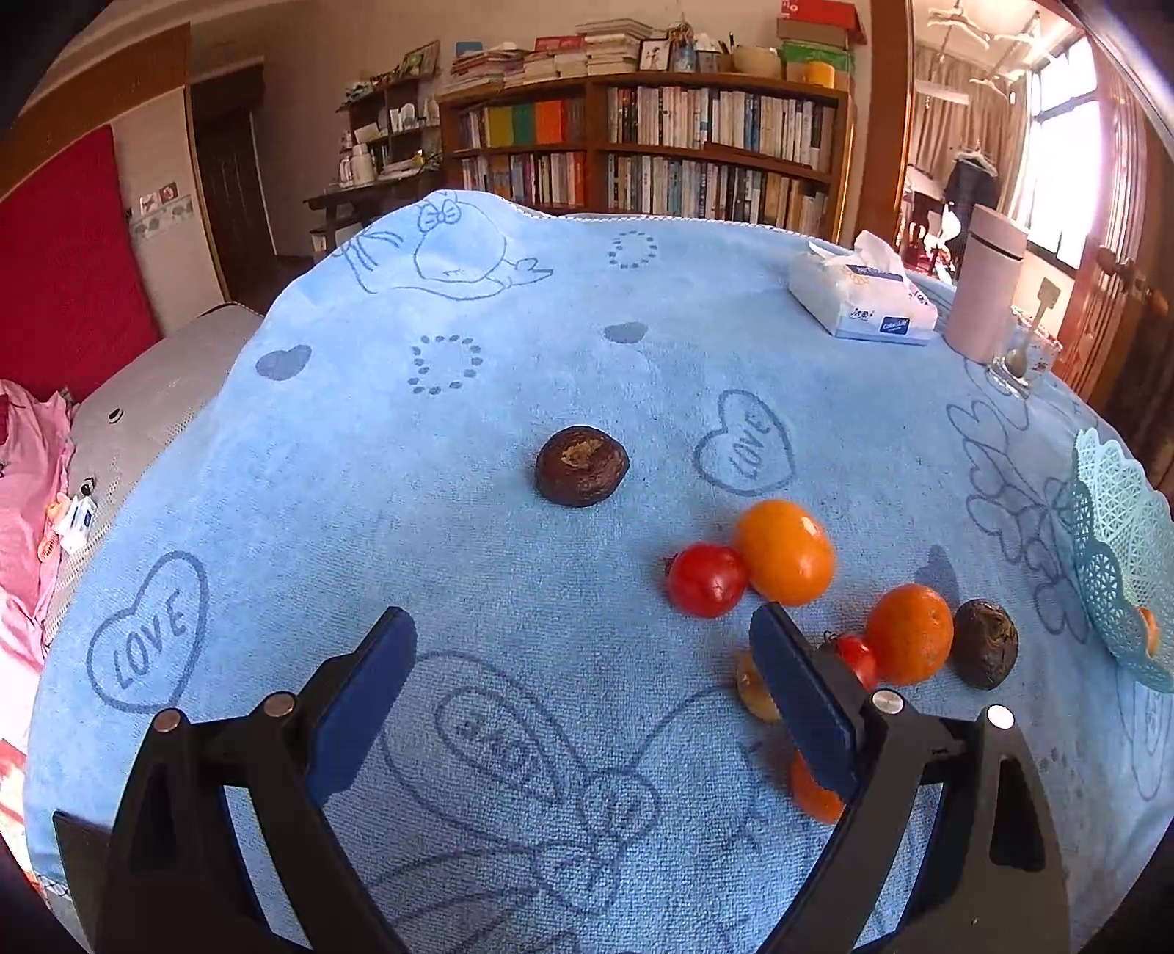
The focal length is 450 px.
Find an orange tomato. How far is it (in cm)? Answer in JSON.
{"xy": [789, 555], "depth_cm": 15.2}
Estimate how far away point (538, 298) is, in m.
0.34
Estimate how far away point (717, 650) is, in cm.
15.4
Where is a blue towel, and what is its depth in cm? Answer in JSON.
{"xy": [569, 780], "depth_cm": 12.2}
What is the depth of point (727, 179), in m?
1.10
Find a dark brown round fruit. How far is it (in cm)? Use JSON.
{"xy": [580, 468], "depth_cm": 19.5}
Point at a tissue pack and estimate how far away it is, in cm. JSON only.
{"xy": [862, 296], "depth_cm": 29.5}
